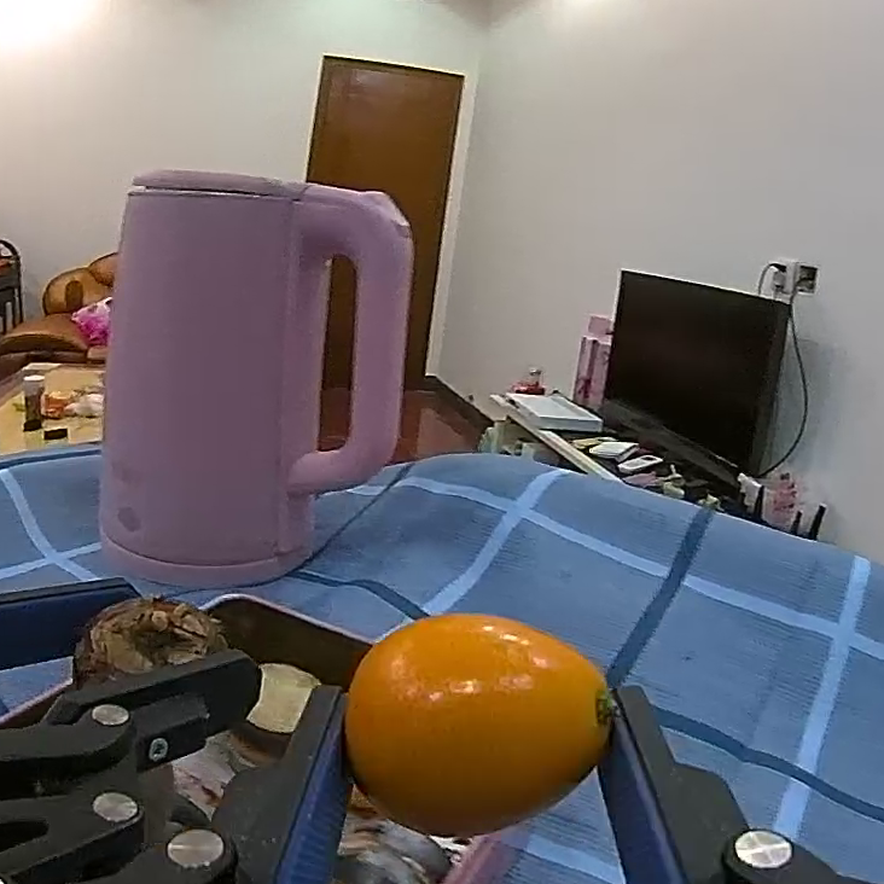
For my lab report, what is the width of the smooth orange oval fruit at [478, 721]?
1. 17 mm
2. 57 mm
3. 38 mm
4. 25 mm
3.
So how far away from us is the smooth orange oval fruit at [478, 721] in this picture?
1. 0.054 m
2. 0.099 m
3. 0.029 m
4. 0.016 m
2.
